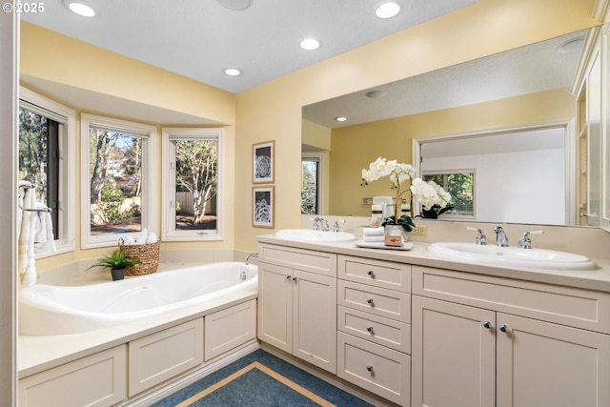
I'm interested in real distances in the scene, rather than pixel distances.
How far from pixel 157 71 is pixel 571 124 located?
3079 mm

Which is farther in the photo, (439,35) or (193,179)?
(193,179)

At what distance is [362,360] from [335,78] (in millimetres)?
2126

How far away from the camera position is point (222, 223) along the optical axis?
3.32m

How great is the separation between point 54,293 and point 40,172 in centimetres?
103

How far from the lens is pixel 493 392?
4.34 ft

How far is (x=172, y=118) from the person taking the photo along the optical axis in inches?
118

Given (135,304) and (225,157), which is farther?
(225,157)

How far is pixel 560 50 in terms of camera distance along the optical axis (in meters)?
1.59

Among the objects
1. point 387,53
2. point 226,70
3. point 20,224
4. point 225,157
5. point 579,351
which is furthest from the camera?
point 225,157

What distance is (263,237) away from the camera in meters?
2.30

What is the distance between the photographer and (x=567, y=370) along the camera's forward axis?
3.85 ft

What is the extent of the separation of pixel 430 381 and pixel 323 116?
6.67ft

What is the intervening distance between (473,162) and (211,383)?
224cm

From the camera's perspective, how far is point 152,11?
73.6 inches

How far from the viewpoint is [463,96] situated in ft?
6.17

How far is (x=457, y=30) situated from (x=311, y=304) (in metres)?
2.05

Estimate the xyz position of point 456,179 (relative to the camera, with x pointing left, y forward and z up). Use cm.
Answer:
(-98, 188, 16)

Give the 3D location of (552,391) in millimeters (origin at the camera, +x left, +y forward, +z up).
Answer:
(-1027, 1203, -780)

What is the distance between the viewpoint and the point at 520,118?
1688 millimetres

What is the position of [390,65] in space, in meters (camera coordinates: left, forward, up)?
(-0.63, 2.16, 1.03)

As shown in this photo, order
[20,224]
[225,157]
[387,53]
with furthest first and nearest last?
[225,157], [387,53], [20,224]

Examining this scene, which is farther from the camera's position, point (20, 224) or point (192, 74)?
point (192, 74)
